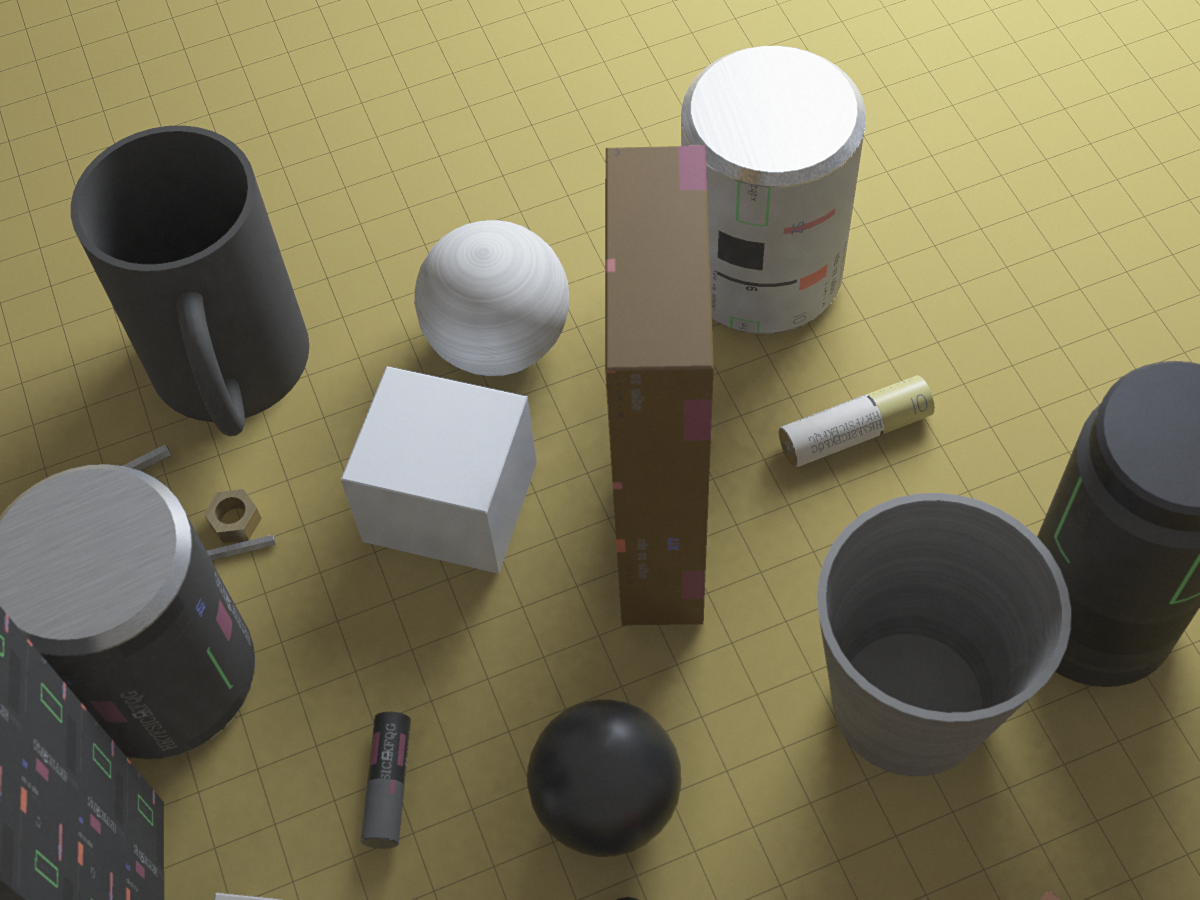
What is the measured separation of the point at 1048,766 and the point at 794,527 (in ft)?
0.455

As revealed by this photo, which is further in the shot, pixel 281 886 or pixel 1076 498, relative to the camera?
pixel 281 886

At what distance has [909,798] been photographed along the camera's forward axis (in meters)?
0.624

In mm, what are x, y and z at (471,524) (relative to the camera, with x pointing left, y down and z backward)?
(50, 29, -645)

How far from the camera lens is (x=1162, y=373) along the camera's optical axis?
1.791 ft

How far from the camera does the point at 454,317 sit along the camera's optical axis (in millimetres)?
680

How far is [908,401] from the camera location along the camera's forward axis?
0.693 m

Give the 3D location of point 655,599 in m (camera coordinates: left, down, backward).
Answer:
(-0.022, 0.058, -0.643)

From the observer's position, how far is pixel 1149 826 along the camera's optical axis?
615mm

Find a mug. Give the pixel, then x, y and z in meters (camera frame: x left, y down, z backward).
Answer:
(200, 294), at (0.156, -0.061, -0.644)

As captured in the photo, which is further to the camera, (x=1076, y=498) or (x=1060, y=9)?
(x=1060, y=9)

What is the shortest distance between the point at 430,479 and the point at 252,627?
102mm

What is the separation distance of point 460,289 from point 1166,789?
339 millimetres

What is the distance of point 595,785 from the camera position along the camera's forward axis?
57.6 cm

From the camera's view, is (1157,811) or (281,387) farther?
(281,387)

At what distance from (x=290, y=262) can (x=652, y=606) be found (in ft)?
0.822

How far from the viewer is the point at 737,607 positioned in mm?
667

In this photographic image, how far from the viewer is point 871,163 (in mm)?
781
